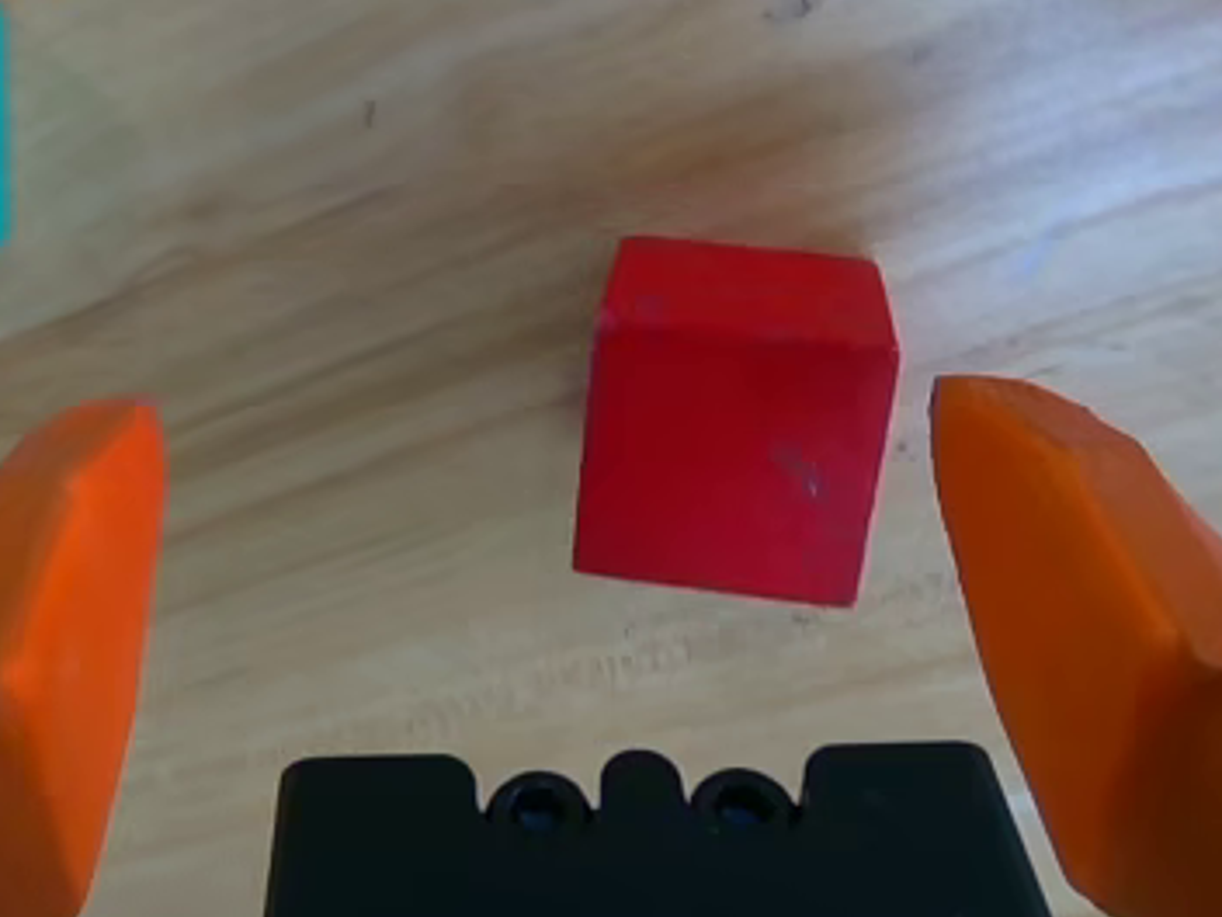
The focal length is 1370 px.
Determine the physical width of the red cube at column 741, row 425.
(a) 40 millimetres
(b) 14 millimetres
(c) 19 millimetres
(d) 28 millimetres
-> (a) 40 millimetres
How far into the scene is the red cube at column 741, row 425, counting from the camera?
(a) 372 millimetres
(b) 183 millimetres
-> (b) 183 millimetres
